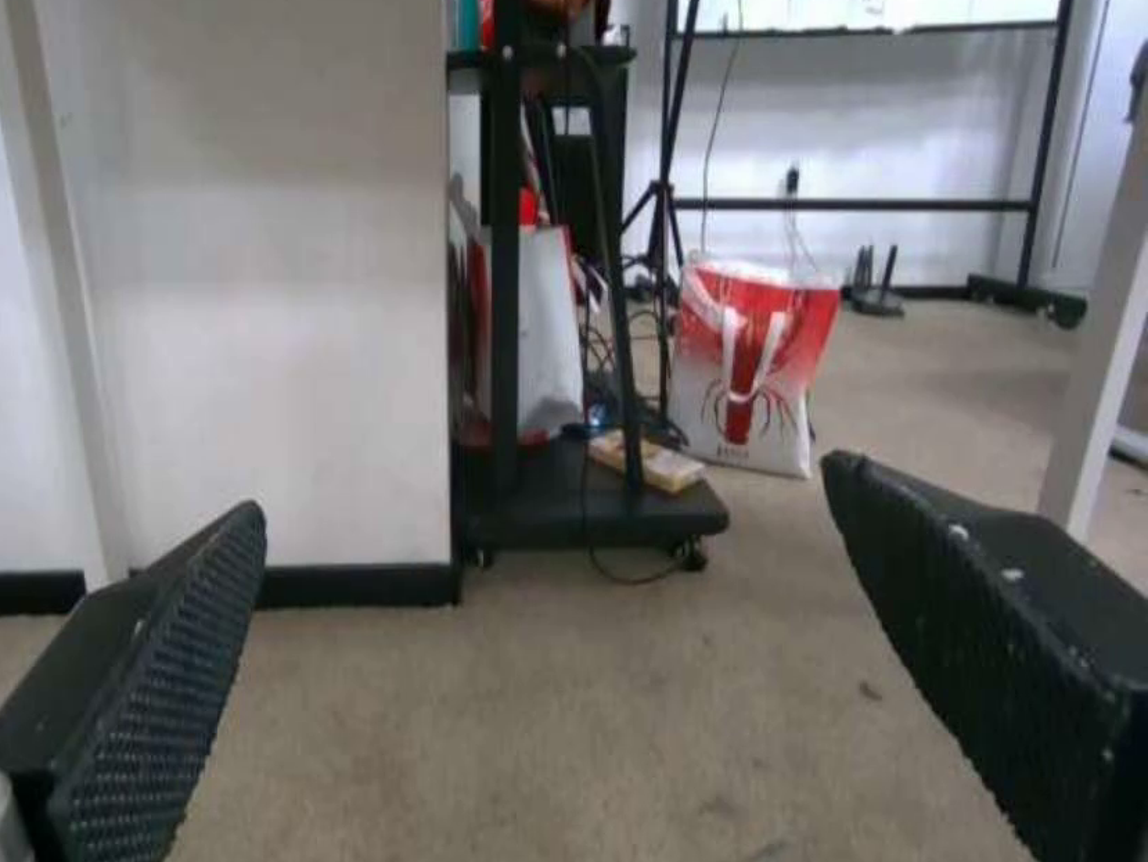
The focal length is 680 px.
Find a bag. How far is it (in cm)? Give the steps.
Location: (754, 324)
Endpoints: (676, 354), (812, 376)
Span in pixels = √((812 - 676)² + (376 - 354)²) = 138 px
Real span ≈ 25.0 cm
Distance = focal length × real span / span in pixels = 680 × 25.0 / 138 = 123.2 cm
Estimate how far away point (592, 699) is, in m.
0.786
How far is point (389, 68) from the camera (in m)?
0.774
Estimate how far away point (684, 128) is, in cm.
277.0
